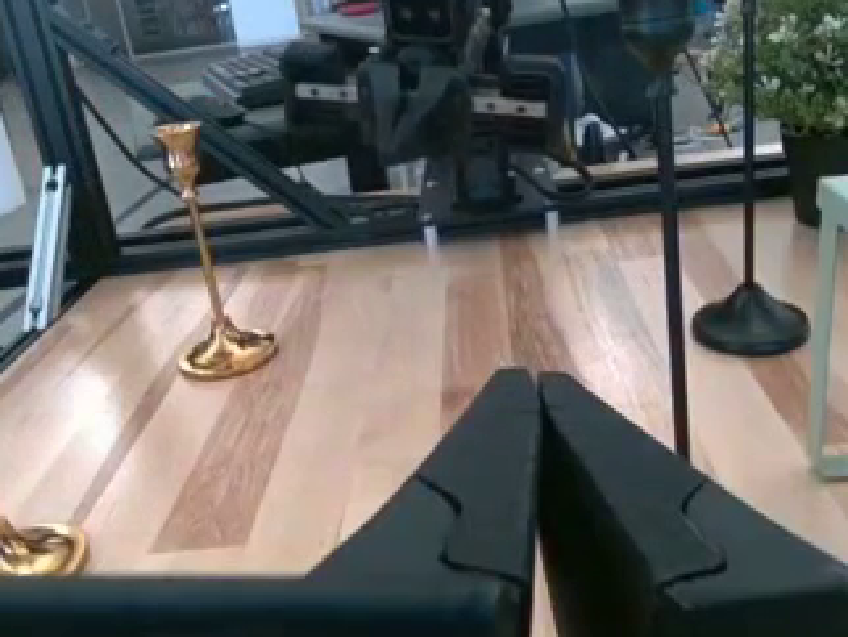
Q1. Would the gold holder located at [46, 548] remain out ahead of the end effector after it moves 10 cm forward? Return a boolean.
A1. True

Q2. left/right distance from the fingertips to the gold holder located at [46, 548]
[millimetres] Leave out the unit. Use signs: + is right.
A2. -196

